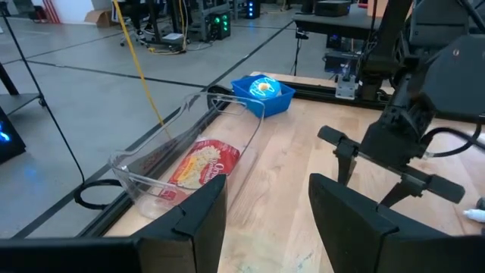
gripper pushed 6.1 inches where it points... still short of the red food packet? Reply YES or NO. YES
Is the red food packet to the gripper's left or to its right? Left
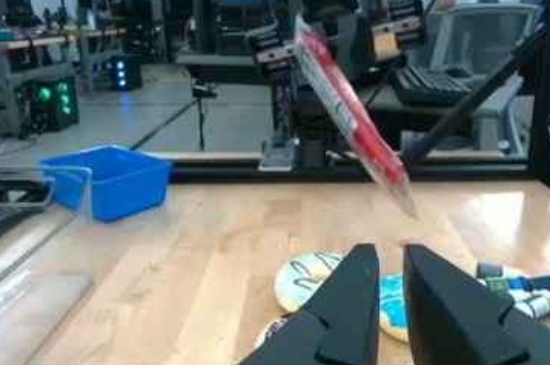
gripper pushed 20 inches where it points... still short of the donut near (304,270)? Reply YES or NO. NO
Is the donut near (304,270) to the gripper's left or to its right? Left
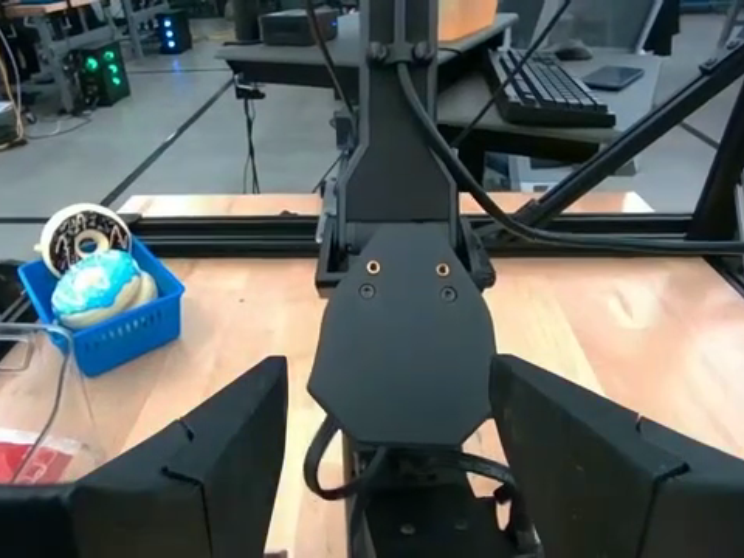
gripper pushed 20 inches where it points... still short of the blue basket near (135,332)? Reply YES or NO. NO
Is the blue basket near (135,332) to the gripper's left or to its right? Left
